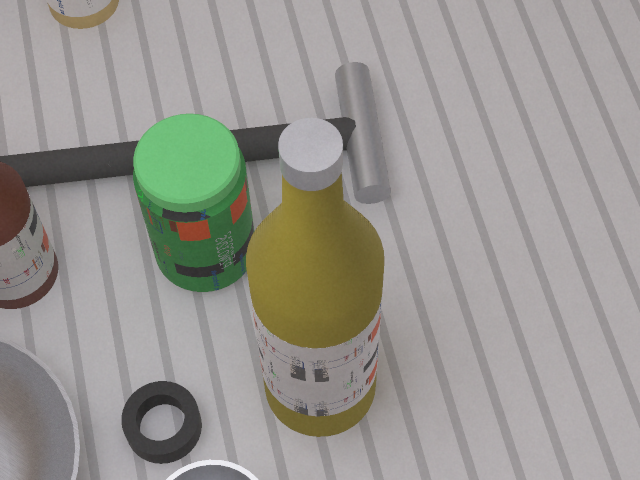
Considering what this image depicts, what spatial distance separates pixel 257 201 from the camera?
89.5 centimetres

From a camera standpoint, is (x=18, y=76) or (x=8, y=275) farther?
(x=18, y=76)

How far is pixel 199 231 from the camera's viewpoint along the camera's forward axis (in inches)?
30.58

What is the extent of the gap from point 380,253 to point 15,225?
0.845 feet

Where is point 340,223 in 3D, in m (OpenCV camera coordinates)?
(0.010, -0.008, 0.612)

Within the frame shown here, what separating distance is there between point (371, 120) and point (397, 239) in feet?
0.303

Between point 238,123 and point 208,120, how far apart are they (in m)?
0.153

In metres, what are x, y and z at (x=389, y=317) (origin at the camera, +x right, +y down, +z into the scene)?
(0.049, 0.054, 0.849)

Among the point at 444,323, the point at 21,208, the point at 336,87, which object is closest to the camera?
the point at 21,208

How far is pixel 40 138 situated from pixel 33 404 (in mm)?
223

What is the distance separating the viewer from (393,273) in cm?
86.5

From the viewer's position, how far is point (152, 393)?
0.805 metres

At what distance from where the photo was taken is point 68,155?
887mm

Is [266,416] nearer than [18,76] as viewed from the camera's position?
Yes

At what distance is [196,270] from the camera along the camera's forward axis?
824 mm

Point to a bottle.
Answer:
[316, 290]

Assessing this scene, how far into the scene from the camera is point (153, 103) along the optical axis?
0.938 metres

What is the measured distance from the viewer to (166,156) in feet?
2.506
